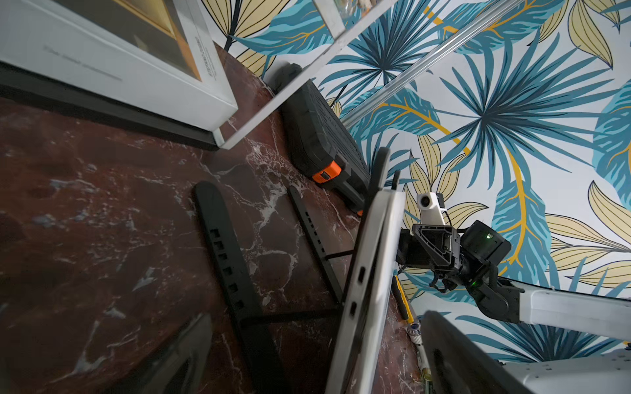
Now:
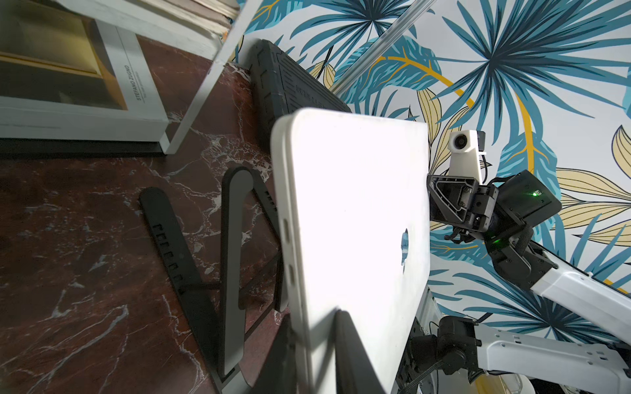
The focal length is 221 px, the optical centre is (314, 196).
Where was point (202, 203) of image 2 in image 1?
[252, 213]
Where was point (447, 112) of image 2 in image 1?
[446, 157]
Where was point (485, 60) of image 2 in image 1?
[478, 116]
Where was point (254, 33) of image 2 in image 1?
[286, 56]
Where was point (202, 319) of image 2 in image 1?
[269, 372]
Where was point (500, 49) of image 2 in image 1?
[490, 109]
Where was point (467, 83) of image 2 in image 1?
[463, 134]
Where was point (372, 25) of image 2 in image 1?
[381, 73]
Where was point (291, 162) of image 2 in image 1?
moved
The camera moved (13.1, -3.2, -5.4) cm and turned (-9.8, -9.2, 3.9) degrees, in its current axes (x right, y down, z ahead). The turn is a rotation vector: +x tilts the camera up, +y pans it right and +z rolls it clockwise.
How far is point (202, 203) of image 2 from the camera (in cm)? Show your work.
Match in image 1: (252, 213)
Lens distortion: small
Without the rotation = (252, 213) rotated by (9.8, 9.2, -3.9) degrees = (289, 178)
Disparity in x = 289 - 202 = 87 px
Pixels from centre = 289 - 314 = -25 px
Depth = (focal length * move right - pixels from centre * move ahead) / disparity = (221 * 13.1 - (-25) * (-5.4)) / 87 = (2895.1 - 135) / 87 = 2760.1 / 87 = 31.7 cm
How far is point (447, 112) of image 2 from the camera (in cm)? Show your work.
Match in image 1: (446, 157)
Lens distortion: small
Without the rotation = (446, 157) rotated by (9.8, 9.2, -3.9) degrees = (504, 97)
Disparity in x = 504 - 447 = 57 px
Pixels from centre = 504 - 314 = 190 px
Depth = (focal length * move right - pixels from centre * move ahead) / disparity = (221 * 13.1 - 190 * (-5.4)) / 57 = (2895.1 - (-1026)) / 57 = 3921.1 / 57 = 68.8 cm
